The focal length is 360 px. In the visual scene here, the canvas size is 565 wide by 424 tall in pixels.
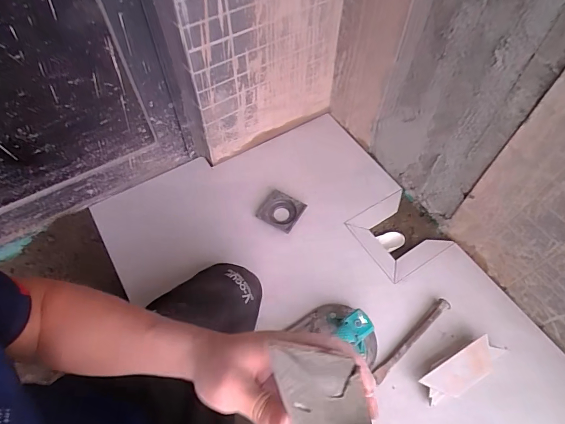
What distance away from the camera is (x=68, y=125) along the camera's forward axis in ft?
2.49

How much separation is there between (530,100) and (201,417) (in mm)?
702

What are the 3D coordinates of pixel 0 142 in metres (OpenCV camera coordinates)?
(-0.556, -0.136, 0.710)

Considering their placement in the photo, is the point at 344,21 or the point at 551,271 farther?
the point at 344,21

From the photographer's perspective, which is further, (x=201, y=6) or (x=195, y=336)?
(x=201, y=6)

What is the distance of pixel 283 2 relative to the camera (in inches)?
29.85

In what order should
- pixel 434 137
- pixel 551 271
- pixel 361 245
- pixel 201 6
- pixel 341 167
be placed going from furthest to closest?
pixel 341 167, pixel 361 245, pixel 434 137, pixel 551 271, pixel 201 6

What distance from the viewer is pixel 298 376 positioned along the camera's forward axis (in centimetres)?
23.5

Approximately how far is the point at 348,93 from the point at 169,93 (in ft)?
1.59

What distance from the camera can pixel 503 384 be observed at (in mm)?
707

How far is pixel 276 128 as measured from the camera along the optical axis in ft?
3.38

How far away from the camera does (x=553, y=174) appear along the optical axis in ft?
2.02

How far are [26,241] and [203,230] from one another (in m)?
0.44

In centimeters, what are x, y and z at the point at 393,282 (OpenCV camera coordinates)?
(26.0, 16.4, 84.6)

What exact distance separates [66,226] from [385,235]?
80.7cm

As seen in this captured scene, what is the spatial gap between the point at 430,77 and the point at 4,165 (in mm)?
900

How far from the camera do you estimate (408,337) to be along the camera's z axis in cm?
76.9

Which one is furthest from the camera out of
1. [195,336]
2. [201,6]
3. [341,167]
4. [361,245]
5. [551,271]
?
[341,167]

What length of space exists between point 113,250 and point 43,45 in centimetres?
48.0

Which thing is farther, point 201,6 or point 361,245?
point 361,245

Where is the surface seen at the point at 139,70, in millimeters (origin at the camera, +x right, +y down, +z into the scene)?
(-293, -289, 738)

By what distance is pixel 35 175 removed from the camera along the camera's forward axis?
0.80 metres

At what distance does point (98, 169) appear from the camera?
2.864ft
